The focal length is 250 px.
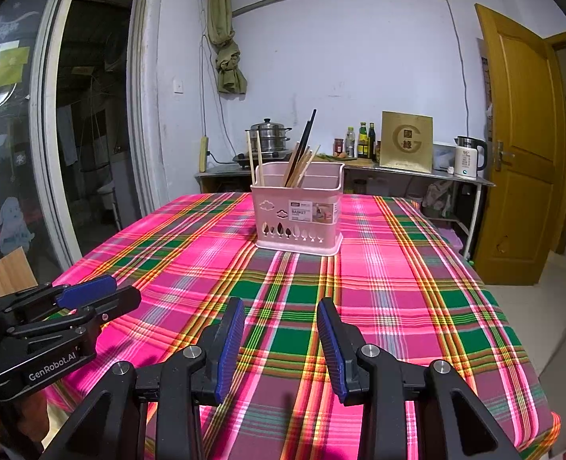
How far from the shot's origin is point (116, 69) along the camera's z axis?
153.9 centimetres

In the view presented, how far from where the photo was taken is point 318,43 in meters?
1.366

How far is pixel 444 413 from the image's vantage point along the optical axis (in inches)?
1.64

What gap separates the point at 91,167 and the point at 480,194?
3832mm

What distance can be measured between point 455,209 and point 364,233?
136.1 cm

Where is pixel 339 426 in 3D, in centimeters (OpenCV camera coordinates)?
(4.4, 14.7, 13.6)

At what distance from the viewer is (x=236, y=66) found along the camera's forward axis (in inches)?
60.43

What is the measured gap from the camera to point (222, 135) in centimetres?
167.2

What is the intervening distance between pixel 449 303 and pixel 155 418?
1.127 ft

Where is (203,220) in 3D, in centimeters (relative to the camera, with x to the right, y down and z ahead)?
(-19.2, -2.4, 56.8)

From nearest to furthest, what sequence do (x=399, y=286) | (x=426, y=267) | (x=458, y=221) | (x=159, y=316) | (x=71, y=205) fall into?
(x=159, y=316) → (x=399, y=286) → (x=426, y=267) → (x=458, y=221) → (x=71, y=205)

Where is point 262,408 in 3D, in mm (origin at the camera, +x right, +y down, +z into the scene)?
(-16, 142, 156)

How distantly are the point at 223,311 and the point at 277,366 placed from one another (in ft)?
0.341

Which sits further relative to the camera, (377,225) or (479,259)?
(479,259)

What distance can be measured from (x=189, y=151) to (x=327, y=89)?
40.02 inches

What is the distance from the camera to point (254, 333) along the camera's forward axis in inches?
9.39

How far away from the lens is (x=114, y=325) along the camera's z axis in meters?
0.236

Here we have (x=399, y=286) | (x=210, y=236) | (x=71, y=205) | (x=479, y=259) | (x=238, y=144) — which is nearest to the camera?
(x=399, y=286)

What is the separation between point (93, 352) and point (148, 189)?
1366 millimetres

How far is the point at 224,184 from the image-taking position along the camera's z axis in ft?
5.290

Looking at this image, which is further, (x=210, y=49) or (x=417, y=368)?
(x=210, y=49)

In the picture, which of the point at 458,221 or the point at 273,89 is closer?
the point at 458,221

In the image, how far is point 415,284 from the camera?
0.967 ft
